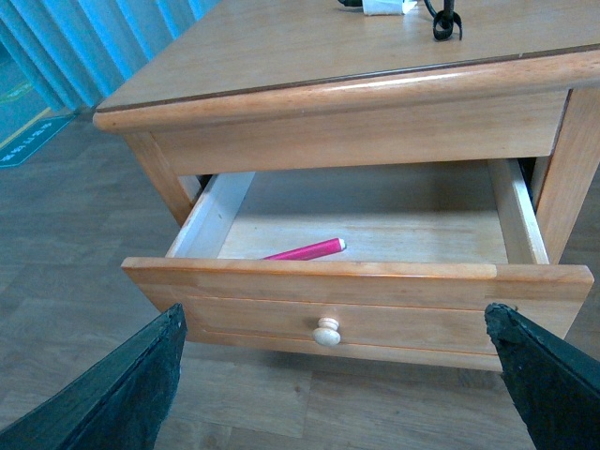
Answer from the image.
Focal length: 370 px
Is the pulled-out drawer at (394, 323) on the left or right of the gripper as seen in the photo? right
If we only count the gripper's forward direction, how far is the pulled-out drawer at (394, 323) from the fingertips? 15.5 cm
